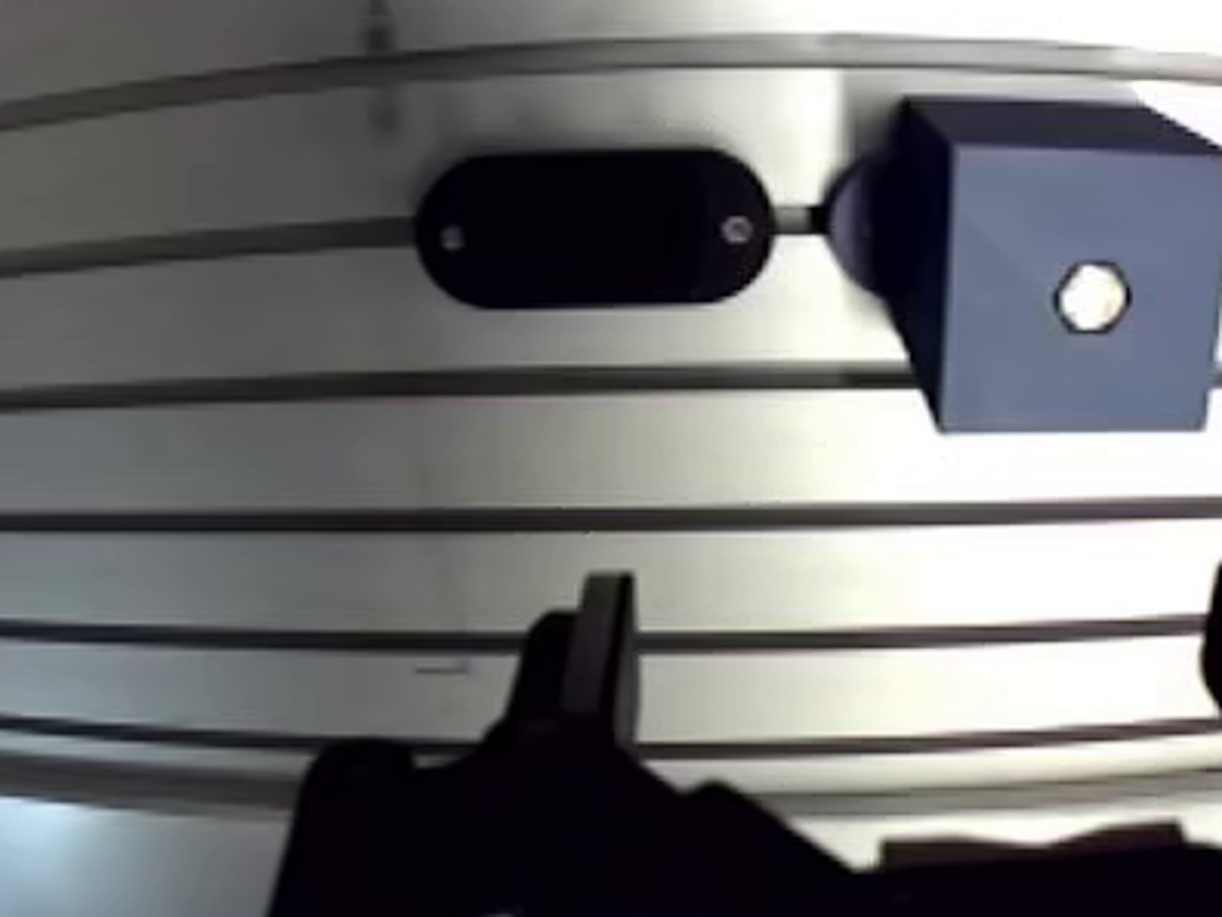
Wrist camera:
Please work out how wide the black oval holder is. 4.5 cm wide.
How long is the black oval holder in actual size? Approximately 10.4 cm.
Work out how far the blue cube is from the camera's viewpoint. I'd say 27.6 cm.
